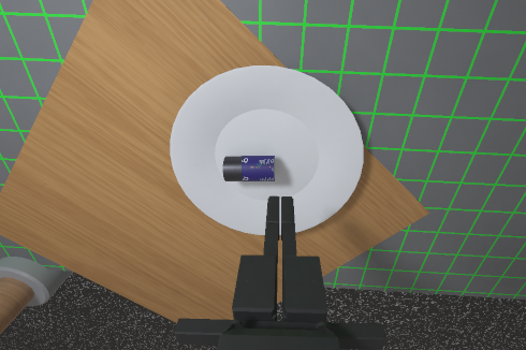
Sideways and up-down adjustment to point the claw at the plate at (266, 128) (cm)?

left: 1.4, up: 2.5

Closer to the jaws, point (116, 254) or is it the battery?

battery

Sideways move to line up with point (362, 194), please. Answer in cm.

right: 9.3

